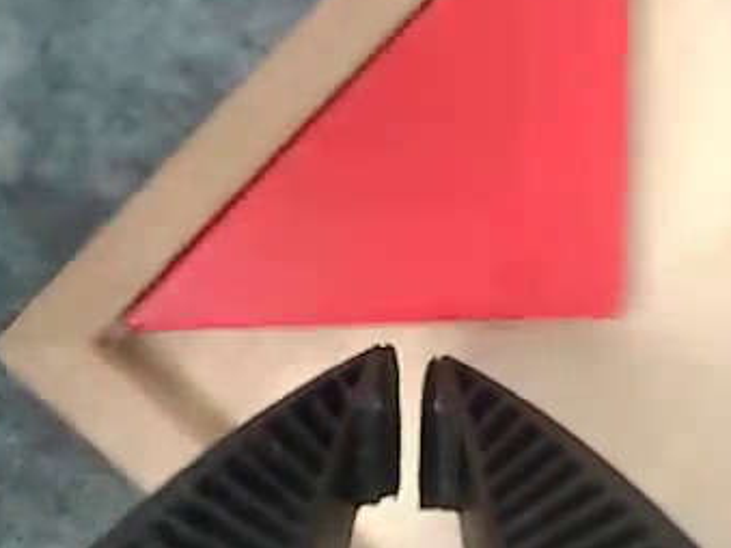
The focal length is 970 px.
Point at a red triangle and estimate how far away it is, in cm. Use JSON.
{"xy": [458, 173], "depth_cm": 13.7}
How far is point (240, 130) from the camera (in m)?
0.13
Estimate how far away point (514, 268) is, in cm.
13.9
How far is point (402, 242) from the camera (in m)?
0.14
